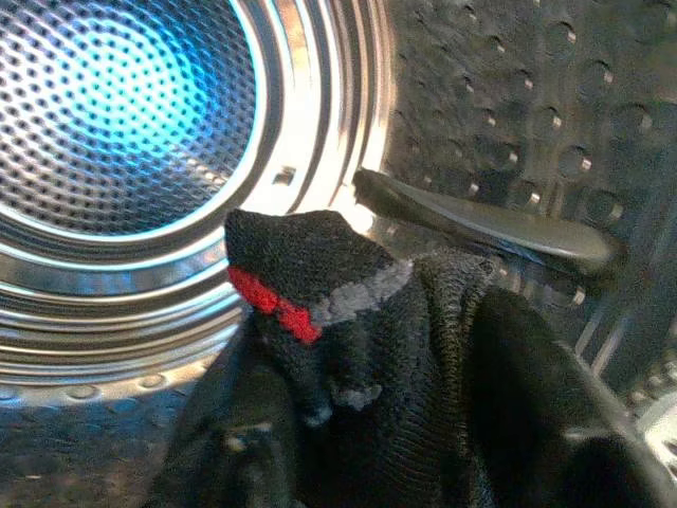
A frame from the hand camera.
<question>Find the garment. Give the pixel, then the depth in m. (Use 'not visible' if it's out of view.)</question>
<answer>(424, 370), 0.071 meters</answer>
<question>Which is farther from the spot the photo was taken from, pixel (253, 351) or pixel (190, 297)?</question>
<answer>pixel (190, 297)</answer>
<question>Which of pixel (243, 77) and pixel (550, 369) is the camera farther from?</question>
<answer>pixel (243, 77)</answer>
